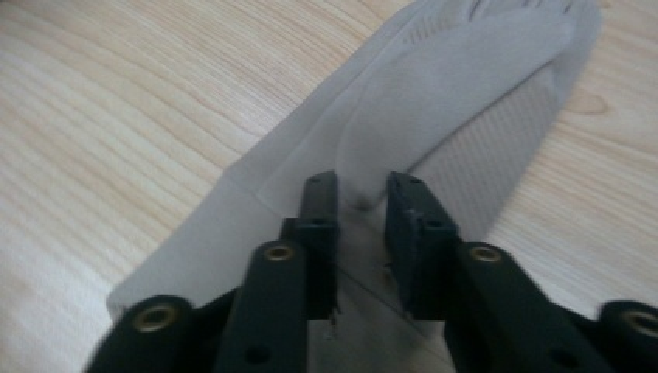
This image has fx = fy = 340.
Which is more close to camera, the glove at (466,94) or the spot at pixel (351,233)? spot at pixel (351,233)
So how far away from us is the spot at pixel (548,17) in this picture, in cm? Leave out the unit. 15.9
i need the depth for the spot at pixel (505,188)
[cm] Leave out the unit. 11.2
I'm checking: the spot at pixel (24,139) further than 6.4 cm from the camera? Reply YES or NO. YES
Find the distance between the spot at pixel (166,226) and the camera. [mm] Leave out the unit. 122
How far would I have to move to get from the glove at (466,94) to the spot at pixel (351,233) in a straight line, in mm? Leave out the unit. 76
